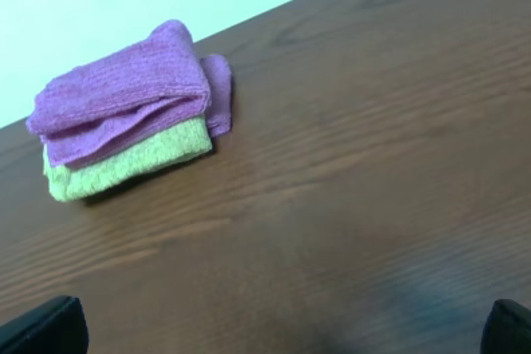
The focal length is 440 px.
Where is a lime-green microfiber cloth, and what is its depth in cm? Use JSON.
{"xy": [179, 144], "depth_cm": 37.7}
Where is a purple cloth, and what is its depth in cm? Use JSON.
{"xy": [129, 95], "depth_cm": 35.4}
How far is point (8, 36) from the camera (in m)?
0.556
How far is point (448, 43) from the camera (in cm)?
39.8
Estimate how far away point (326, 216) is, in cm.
30.2
